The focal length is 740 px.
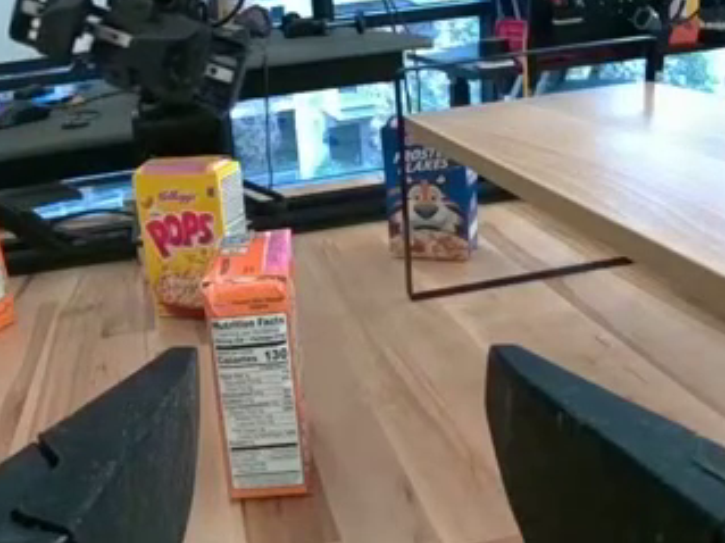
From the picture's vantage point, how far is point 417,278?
63.6 centimetres

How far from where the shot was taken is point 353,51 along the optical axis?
1.169m

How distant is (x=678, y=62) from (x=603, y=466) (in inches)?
131.88

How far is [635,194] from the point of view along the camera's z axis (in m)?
0.329

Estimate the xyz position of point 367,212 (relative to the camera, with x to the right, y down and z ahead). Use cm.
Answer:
(0.3, -6.3, 79.1)

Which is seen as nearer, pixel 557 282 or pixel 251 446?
pixel 251 446

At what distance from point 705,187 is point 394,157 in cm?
35.2

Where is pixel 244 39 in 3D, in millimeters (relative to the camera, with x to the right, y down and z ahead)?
(-91, -177, 551)

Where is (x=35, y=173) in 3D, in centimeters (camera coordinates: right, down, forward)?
(-47.9, -14.3, 102.9)

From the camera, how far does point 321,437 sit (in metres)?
0.431

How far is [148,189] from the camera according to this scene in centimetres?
55.7

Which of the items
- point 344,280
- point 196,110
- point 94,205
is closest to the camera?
point 344,280

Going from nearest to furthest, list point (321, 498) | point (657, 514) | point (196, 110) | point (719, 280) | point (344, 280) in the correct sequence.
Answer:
1. point (657, 514)
2. point (719, 280)
3. point (321, 498)
4. point (344, 280)
5. point (196, 110)

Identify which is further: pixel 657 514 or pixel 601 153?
pixel 601 153

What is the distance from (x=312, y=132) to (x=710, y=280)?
2.294 m

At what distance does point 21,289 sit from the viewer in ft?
2.216

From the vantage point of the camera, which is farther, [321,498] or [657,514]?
[321,498]

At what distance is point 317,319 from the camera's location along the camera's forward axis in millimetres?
578

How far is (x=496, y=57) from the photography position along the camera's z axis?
241.1cm

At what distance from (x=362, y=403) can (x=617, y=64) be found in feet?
7.760

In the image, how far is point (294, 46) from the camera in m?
1.255

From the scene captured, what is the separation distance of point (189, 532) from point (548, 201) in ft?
0.770

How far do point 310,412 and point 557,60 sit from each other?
2200 millimetres
